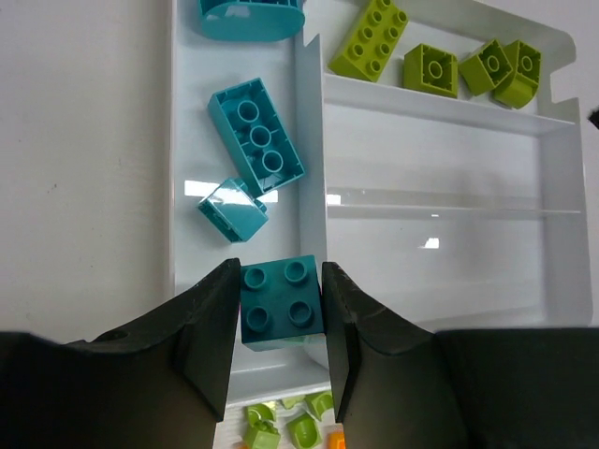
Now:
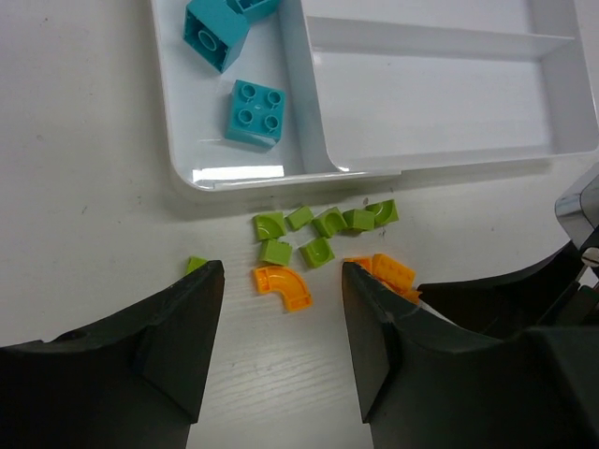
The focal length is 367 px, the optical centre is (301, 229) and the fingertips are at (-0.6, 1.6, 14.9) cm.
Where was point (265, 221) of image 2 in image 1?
[257, 406]
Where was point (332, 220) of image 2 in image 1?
[325, 400]
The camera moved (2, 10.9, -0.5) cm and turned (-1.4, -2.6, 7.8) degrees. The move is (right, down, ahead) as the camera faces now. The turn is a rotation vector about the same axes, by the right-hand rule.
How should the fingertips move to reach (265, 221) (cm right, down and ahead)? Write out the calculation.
In image 1: (257, 406)
Lens distortion: small
Without the rotation = (257, 406) rotated by (1.4, 2.6, -7.8) degrees = (298, 398)
Parallax in y = 398 − 221 = 177 px
Pixels from centre = 398 − 229 = 169 px
Depth = (focal length × move down − pixels from centre × move ahead) ÷ parallax = (367 × 10.9 − 169 × (-0.5)) ÷ 177 = (4000.3 − (-84.5)) ÷ 177 = 4084.8 ÷ 177 = 23.1 cm
Right of the camera = (x − centre x) × depth ÷ focal length = (265 − 301) × 23.1 ÷ 367 = -2.3 cm
Down from the camera = (y − centre y) × depth ÷ focal length = (221 − 229) × 23.1 ÷ 367 = -0.5 cm
From the fingertips = (right, down, depth) − fingertips = (-2.3, -0.5, 23.1) − (-0.6, 1.6, 14.9) = (-1.7, -2.1, 8.2) cm
Between the fingers? no
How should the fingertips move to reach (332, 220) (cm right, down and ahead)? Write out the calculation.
In image 1: (325, 400)
Lens distortion: small
Without the rotation = (325, 400) rotated by (1.4, 2.6, -7.8) degrees = (364, 384)
Parallax in y = 384 − 220 = 164 px
Pixels from centre = 384 − 229 = 155 px
Depth = (focal length × move down − pixels from centre × move ahead) ÷ parallax = (367 × 10.9 − 155 × (-0.5)) ÷ 164 = (4000.3 − (-77.5)) ÷ 164 = 4077.8 ÷ 164 = 24.9 cm
Right of the camera = (x − centre x) × depth ÷ focal length = (332 − 301) × 24.9 ÷ 367 = 2.1 cm
Down from the camera = (y − centre y) × depth ÷ focal length = (220 − 229) × 24.9 ÷ 367 = -0.6 cm
From the fingertips = (right, down, depth) − fingertips = (2.1, -0.6, 24.9) − (-0.6, 1.6, 14.9) = (2.7, -2.2, 10.0) cm
Between the fingers? no
